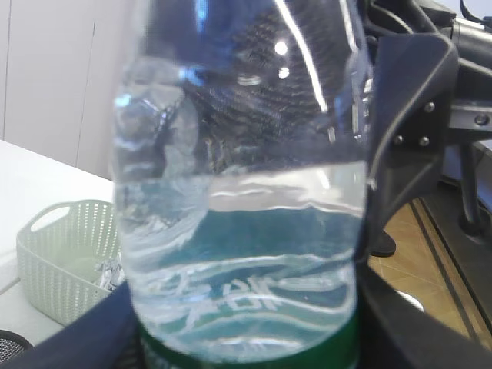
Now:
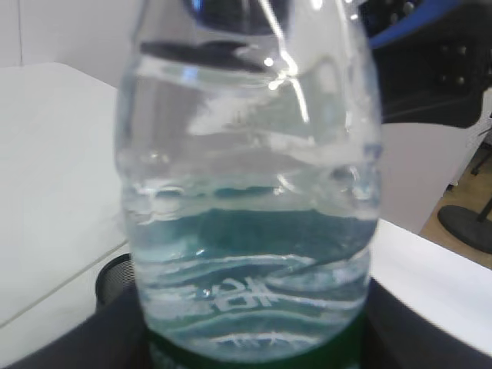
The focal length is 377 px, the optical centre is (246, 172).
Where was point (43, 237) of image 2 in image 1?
out of view
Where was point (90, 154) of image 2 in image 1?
out of view
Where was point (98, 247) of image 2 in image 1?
out of view
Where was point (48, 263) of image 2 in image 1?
out of view
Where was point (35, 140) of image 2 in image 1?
out of view
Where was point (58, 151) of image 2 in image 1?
out of view
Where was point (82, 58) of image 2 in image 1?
out of view
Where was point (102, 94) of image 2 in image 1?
out of view
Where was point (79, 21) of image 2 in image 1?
out of view
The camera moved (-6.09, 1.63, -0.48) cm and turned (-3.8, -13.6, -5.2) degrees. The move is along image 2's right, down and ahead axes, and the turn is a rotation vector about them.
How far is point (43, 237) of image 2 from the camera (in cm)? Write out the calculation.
Match in image 1: out of view, so can't triangulate
Estimated depth ≈ 53.1 cm
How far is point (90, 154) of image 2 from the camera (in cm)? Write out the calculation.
Match in image 1: out of view, so can't triangulate
Estimated depth ≈ 72.9 cm
